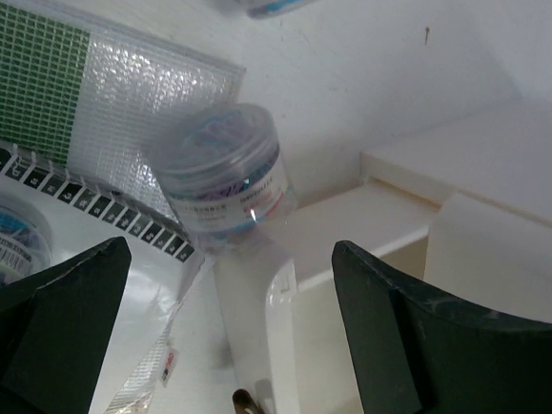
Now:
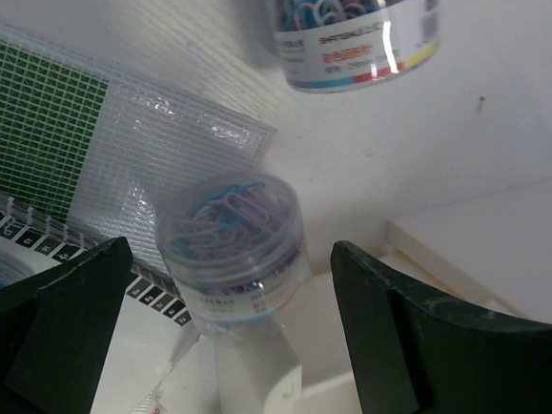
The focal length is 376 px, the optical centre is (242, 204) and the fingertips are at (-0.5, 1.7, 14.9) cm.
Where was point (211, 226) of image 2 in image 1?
[198, 151]
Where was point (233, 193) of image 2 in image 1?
[213, 122]
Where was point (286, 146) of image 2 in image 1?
[256, 85]
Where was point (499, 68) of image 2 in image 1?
out of view
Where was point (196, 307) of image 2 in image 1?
[191, 221]
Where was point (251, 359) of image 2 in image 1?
[248, 268]
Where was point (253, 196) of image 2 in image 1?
[231, 124]
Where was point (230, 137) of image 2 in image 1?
[204, 78]
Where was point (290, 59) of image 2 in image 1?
out of view
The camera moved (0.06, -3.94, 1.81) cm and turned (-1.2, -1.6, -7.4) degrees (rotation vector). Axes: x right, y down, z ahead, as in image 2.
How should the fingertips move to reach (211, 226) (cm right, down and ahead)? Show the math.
Same point in image 1: (198, 151)
Lens distortion: small
Corrected for the turn = (198, 151) rotated by (1.2, 1.6, 7.4) degrees = (216, 139)
Shift in y = 139 - 226 = -87 px
Pixels from centre = 139 - 204 = -65 px
Depth = (focal length × move down - pixels from centre × move ahead) / shift = (376 × (-3.94) - (-65) × 1.81) / (-87) = (-1481.44 - (-117.65)) / (-87) = -1363.79 / (-87) = 15.7 cm
Right of the camera = (x - centre x) × depth / focal length = (211 - 242) × 15.7 / 376 = -1.3 cm
Down from the camera = (y - centre y) × depth / focal length = (226 - 204) × 15.7 / 376 = 0.9 cm
Offset = (right, down, depth) - fingertips = (-1.3, 0.9, 15.7) - (-0.5, 1.7, 14.9) = (-0.8, -0.8, 0.8) cm
Would closing now pinch that exact spot? maybe
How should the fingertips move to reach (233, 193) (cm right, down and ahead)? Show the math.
Same point in image 1: (213, 122)
Lens distortion: small
Corrected for the turn = (213, 122) rotated by (1.2, 1.6, 7.4) degrees = (235, 111)
Shift in y = 111 - 193 = -82 px
Pixels from centre = 111 - 204 = -93 px
Depth = (focal length × move down - pixels from centre × move ahead) / shift = (376 × (-3.94) - (-93) × 1.81) / (-82) = (-1481.44 - (-168.33)) / (-82) = -1313.11 / (-82) = 16.0 cm
Right of the camera = (x - centre x) × depth / focal length = (233 - 242) × 16.0 / 376 = -0.4 cm
Down from the camera = (y - centre y) × depth / focal length = (193 - 204) × 16.0 / 376 = -0.5 cm
Offset = (right, down, depth) - fingertips = (-0.4, -0.5, 16.0) - (-0.5, 1.7, 14.9) = (0.1, -2.2, 1.1) cm
Would closing now pinch that exact spot? no
